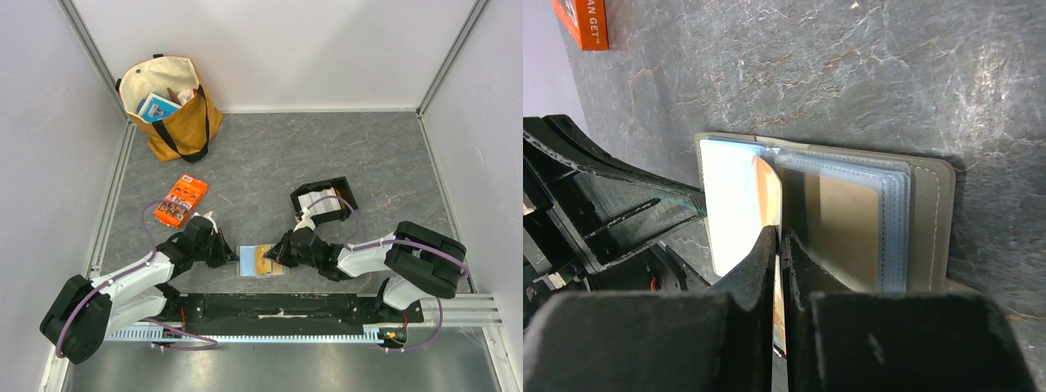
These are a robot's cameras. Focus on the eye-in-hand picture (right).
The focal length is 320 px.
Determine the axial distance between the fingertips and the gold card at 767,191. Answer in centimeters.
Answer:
Roughly 2.4 cm
